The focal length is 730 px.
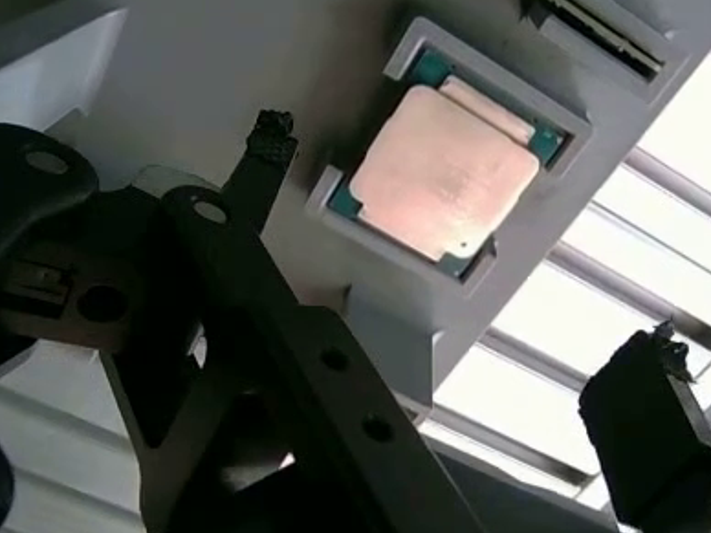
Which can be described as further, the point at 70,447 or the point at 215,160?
the point at 70,447

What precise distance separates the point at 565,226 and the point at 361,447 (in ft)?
0.548

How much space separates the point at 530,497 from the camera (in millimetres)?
86

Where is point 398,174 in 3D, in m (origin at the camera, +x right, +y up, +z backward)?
(0.012, 0.025, -0.204)

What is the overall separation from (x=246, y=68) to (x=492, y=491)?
0.512ft

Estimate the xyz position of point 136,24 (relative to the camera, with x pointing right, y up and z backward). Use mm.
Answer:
(-59, 66, -206)

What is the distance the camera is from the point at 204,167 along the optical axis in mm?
225

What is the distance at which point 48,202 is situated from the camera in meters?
0.094

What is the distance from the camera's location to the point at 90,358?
0.897 ft

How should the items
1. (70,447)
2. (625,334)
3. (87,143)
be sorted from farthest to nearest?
(70,447) → (625,334) → (87,143)

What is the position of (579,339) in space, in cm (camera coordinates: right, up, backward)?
(8.0, -2.6, -25.3)

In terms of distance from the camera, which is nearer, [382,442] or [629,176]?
[382,442]

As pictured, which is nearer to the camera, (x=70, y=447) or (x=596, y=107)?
(x=596, y=107)

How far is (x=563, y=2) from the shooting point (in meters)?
0.168

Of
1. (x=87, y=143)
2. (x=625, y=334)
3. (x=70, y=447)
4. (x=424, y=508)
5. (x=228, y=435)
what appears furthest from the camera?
(x=70, y=447)

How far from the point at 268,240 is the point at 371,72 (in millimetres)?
63

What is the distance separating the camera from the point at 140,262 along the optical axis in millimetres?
101

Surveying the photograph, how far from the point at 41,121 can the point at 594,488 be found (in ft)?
0.784

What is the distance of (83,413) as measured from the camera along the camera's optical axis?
28.8cm

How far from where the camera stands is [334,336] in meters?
0.090

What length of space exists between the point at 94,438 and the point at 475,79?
0.678ft

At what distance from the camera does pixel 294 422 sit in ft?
0.261
